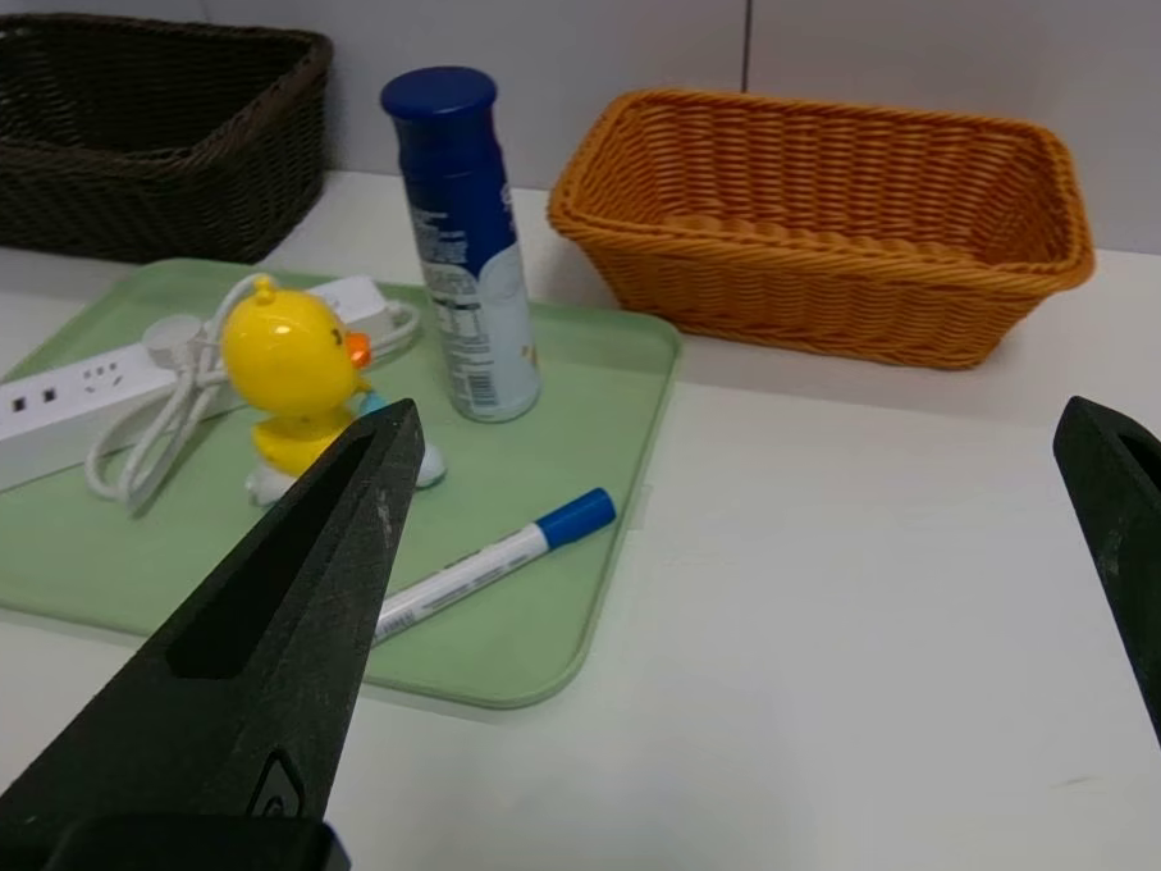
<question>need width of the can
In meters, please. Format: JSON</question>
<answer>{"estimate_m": 0.046}</answer>
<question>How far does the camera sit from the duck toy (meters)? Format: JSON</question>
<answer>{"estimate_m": 0.341}</answer>
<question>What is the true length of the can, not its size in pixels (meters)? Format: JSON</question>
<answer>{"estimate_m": 0.175}</answer>
